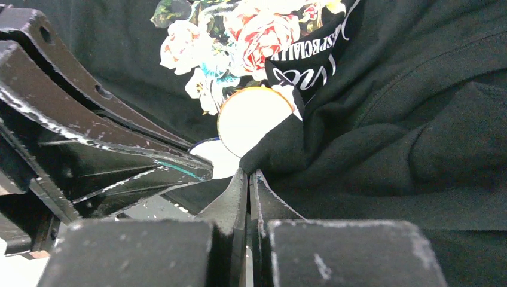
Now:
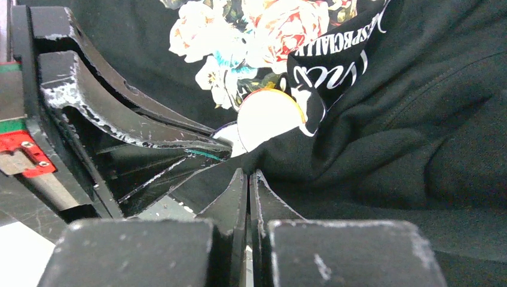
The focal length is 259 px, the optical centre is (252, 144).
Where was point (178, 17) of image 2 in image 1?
[167, 35]
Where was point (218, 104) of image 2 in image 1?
[205, 111]
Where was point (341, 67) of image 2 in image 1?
[311, 71]
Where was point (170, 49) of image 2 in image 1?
[161, 63]
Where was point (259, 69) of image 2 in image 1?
[241, 77]
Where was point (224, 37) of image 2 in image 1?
[209, 50]
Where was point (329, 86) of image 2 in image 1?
[302, 88]
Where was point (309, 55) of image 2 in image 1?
[283, 60]
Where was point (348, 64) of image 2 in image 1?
[318, 68]
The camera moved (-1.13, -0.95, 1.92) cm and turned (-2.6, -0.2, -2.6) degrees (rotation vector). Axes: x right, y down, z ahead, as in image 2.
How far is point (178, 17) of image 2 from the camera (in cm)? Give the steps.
Same point in image 1: (167, 35)
Lens distortion: small
Without the rotation = (167, 35) rotated by (2.6, 0.2, 2.6) degrees = (172, 17)
Parallax in x = 172 - 178 = -6 px, too small to triangulate
Estimated depth ~ 22.3 cm
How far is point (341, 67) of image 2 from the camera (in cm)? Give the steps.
Same point in image 1: (311, 71)
Lens distortion: small
Without the rotation = (311, 71) rotated by (2.6, 0.2, 2.6) degrees = (316, 61)
Parallax in x = 316 - 341 = -25 px
Pixels from centre = 316 - 252 = 64 px
Depth = (focal length * move right - pixels from centre * move ahead) / parallax = (259 * (-1.13) - 64 * 1.92) / (-25) = (-292.67 - 122.88) / (-25) = -415.55 / (-25) = 16.6 cm
